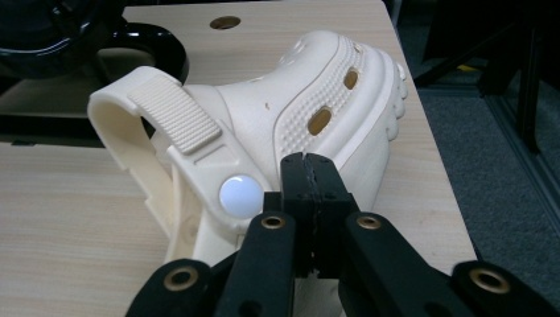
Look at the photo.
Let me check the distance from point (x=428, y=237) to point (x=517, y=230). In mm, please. 883 millimeters
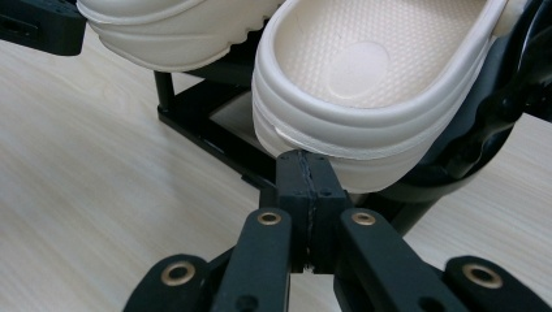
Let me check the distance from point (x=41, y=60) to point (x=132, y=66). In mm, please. 108 millimeters
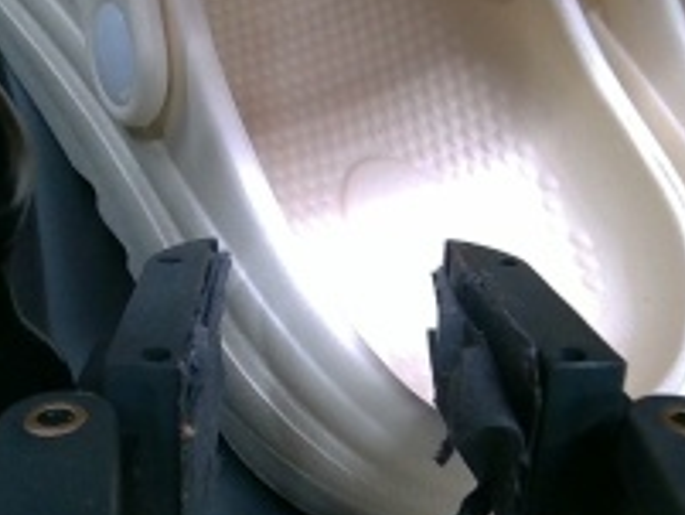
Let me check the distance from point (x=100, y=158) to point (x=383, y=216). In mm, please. 56 millimeters
